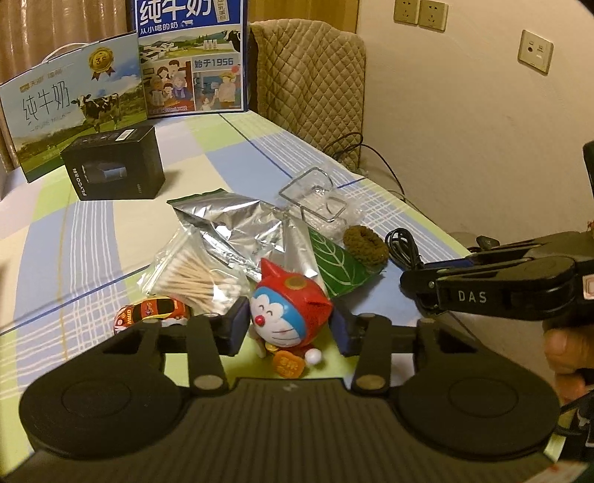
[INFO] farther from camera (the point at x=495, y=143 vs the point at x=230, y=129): The point at x=495, y=143
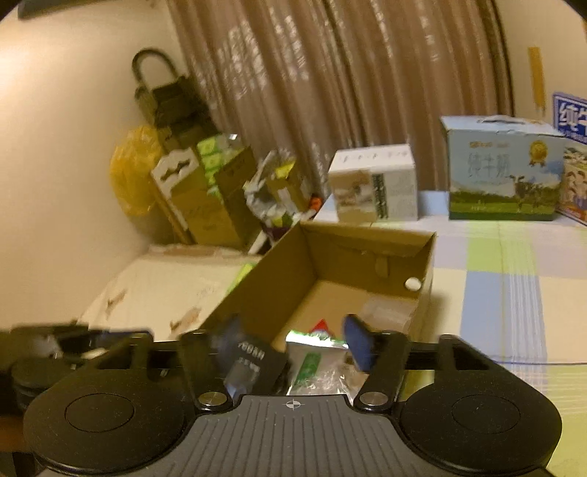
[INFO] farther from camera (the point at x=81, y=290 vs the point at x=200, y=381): The point at x=81, y=290
